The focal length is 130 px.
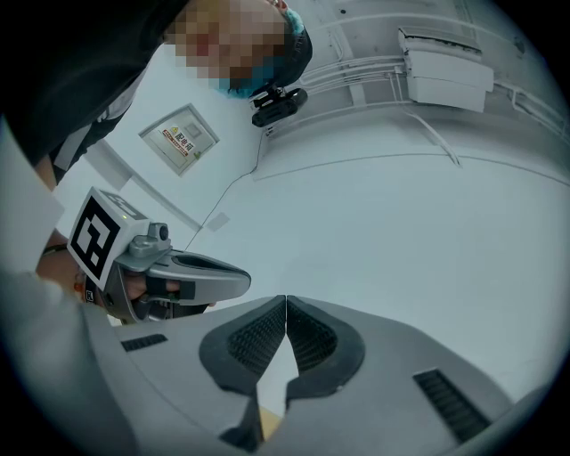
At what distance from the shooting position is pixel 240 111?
4.141 feet

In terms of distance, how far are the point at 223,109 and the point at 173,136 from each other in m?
0.657

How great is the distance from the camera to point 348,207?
0.648 metres

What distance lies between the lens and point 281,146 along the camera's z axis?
5.106ft

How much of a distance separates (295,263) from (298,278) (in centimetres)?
7.4

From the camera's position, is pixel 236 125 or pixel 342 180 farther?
pixel 236 125

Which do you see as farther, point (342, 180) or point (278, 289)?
point (342, 180)

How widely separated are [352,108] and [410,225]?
153.4 cm

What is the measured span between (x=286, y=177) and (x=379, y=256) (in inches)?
34.56

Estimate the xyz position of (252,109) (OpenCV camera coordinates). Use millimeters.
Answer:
(-455, -1555, 1428)

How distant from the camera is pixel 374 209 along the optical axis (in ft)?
1.876

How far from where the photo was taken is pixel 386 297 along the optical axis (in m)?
0.367

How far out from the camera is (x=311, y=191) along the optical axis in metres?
0.843

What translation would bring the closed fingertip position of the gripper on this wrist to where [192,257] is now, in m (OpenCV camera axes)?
(-0.111, -0.014, 0.041)

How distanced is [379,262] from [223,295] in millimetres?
529

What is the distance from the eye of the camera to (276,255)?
67.5 centimetres

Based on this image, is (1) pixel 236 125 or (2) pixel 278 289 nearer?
(2) pixel 278 289

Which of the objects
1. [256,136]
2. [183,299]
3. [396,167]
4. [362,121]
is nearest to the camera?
[183,299]

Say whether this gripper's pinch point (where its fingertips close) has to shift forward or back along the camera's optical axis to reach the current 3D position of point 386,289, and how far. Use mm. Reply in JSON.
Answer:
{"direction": "forward", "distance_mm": 274}

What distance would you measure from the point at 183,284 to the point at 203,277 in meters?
0.020

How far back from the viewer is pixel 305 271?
0.563 m

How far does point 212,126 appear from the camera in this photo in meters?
1.011

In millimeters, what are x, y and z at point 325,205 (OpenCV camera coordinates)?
(214, -120, 723)

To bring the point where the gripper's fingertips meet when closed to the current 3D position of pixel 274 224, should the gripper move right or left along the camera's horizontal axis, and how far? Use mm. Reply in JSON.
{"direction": "left", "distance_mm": 66}

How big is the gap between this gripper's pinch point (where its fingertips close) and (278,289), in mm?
509

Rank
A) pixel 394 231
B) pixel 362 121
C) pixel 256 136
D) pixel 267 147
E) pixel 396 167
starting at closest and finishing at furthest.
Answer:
pixel 394 231 < pixel 396 167 < pixel 362 121 < pixel 256 136 < pixel 267 147

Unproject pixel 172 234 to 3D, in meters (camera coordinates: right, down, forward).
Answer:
(-0.848, 0.058, 0.822)
